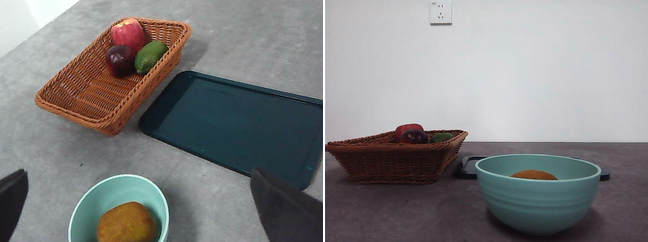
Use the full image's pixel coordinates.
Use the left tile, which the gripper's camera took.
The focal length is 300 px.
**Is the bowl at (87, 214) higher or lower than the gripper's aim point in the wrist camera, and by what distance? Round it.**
Just 19 cm down.

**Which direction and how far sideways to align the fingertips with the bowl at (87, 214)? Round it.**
From here, 6 cm to the left.

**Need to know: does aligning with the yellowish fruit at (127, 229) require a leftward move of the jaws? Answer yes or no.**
Yes.

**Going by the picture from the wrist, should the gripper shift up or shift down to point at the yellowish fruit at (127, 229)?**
It has to go down to point at the yellowish fruit at (127, 229).

